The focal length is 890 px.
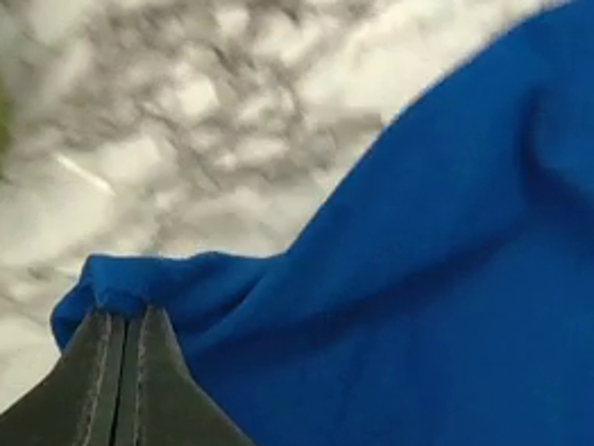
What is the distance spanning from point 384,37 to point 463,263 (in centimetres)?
20.2

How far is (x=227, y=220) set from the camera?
42.7 cm

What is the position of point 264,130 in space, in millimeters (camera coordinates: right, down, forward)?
(-17, -45, 436)

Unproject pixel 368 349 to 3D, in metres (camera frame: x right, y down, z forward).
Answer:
(0.019, 0.035, 0.254)

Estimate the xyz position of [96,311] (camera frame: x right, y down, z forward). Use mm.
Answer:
(-32, 14, 139)

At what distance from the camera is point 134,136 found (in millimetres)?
446

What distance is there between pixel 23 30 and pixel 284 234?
0.188 meters

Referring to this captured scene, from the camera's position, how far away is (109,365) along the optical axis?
11.2 cm

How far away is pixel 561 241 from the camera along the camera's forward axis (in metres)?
0.275

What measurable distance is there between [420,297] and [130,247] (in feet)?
0.682

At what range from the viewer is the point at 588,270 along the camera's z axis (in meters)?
0.277

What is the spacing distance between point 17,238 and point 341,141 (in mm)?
171

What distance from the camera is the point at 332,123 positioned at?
0.431 metres

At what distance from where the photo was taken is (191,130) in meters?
0.441

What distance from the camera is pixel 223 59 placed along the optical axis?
0.448 metres

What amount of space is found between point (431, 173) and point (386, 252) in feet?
0.083

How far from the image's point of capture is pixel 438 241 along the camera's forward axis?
253 millimetres

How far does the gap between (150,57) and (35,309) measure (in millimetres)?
142
